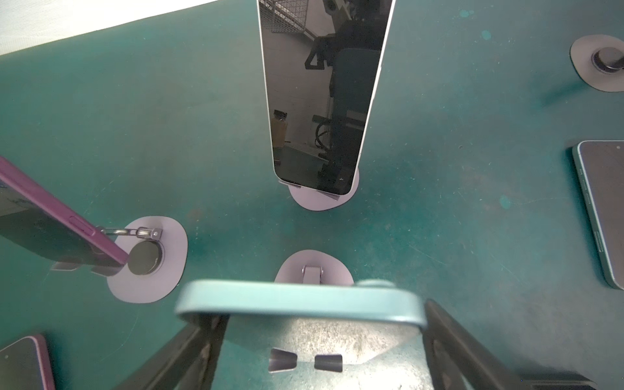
Estimate the left/right move needed to align the gripper with the teal phone at [301, 301]. Use mm. A rough figure will do. Just the number. Positive means right. Answer: -5
What vertical correction in the tool frame aligns the tool tip with the teal phone at [301, 301] (mm)? A rough figure will do. Just the number. Count down as positive. Answer: -39
Question for the scene: gripper goes 200 millimetres ahead in its facing direction — is the lilac round-based phone stand at [314, 266] still beyond it? Answer yes or no. Answer: no
How much lateral travel brings the tool tip in line with the lilac round-based phone stand at [314, 266] (mm)? A rough figure will do. Just the number. Positive means right. Answer: -7
